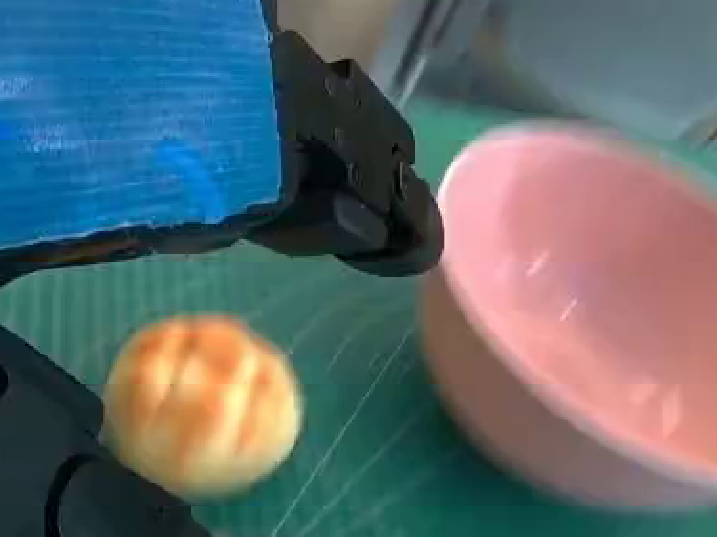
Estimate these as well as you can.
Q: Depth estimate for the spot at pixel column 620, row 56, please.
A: 1141 millimeters
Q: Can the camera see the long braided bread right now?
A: No
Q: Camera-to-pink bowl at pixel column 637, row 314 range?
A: 423 millimeters
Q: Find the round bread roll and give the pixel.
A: column 203, row 408
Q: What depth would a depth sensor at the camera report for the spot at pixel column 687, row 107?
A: 1183 millimeters
